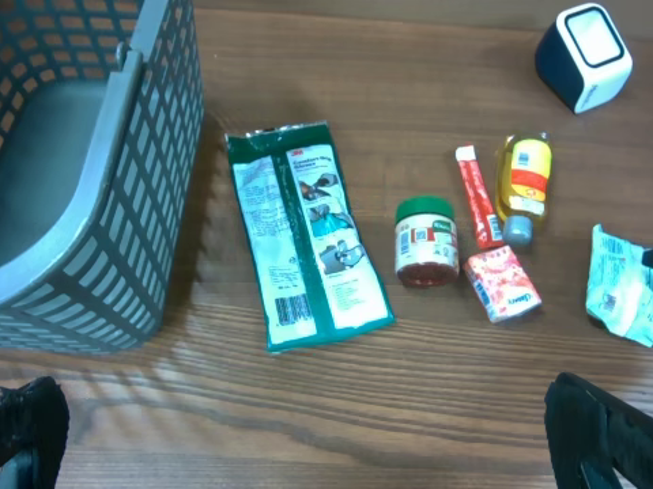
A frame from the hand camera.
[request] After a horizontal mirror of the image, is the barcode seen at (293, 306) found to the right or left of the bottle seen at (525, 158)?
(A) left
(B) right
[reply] (B)
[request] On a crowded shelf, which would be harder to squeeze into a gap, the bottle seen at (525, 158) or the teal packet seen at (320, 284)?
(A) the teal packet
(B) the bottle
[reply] (A)
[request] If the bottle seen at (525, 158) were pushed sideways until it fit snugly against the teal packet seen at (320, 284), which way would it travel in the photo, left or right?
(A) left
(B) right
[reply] (A)
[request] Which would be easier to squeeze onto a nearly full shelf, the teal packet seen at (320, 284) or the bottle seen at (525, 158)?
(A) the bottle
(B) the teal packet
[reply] (A)
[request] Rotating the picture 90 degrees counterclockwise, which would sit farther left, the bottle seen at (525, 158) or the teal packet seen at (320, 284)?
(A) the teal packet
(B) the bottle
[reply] (B)
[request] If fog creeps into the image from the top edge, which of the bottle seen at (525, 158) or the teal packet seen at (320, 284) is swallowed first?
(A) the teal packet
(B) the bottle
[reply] (B)
